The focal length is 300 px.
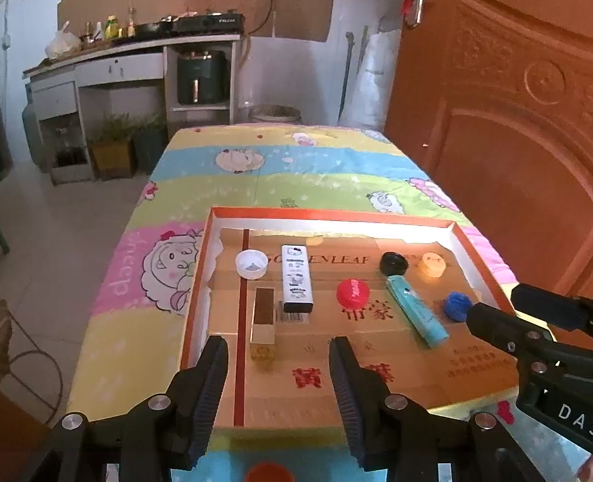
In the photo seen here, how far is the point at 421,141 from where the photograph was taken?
71.4cm

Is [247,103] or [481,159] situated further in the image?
[247,103]

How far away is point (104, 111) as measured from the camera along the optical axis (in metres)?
1.410

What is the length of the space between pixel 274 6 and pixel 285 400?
1962 millimetres

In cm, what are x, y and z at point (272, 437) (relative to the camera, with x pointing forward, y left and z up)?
(16.0, 1.3, -12.1)

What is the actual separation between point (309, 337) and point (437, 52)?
71.3 cm

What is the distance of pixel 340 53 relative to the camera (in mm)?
1665

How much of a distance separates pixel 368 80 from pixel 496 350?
1337 millimetres

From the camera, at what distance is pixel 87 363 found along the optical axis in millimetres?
190

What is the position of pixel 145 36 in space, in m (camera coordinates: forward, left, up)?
(1.084, 0.698, 1.007)

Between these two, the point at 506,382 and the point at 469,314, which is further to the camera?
the point at 506,382

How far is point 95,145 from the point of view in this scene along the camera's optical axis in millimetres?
1339

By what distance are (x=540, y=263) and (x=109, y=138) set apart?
1870 millimetres

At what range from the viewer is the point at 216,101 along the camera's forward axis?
1.414 metres

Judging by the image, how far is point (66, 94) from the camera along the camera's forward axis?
1.108 meters

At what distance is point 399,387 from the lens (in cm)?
19.7

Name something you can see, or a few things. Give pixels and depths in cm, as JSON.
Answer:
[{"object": "Hello Kitty box", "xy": [296, 277], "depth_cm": 27.4}, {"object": "table", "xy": [300, 169], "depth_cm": 48.9}]

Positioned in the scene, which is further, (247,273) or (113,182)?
(113,182)
